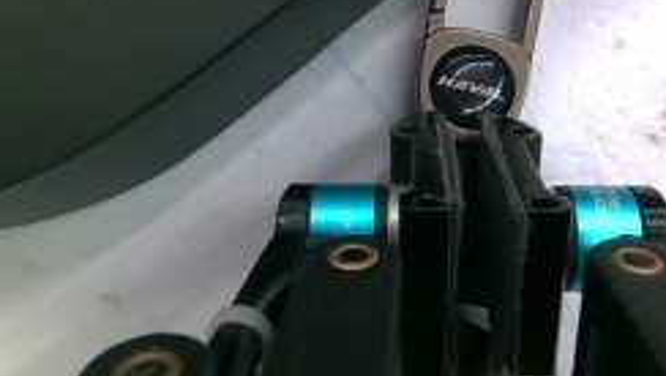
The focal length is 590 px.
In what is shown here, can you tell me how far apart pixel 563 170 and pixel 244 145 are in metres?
0.062

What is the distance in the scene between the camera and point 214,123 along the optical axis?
0.359ft

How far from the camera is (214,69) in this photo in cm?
9.0

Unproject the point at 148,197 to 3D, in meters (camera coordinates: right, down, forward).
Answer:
(-0.034, 0.002, 0.118)

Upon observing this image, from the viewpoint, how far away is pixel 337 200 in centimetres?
8.3

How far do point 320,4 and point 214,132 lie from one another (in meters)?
0.033

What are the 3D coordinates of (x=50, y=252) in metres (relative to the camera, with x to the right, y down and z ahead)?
(-0.052, 0.012, 0.118)

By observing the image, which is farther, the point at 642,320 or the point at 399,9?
the point at 399,9

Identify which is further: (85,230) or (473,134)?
(85,230)

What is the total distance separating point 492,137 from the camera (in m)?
0.087

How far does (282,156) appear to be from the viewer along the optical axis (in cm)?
11.6

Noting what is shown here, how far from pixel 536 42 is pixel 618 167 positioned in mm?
30

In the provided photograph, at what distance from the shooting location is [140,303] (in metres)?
0.116

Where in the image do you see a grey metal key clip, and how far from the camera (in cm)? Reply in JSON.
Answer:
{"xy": [473, 83], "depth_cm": 9.1}

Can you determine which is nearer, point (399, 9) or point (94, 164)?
point (94, 164)

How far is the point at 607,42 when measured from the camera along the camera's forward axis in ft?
0.370

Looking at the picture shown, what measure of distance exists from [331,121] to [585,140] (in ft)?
0.164

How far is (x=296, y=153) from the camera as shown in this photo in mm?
116
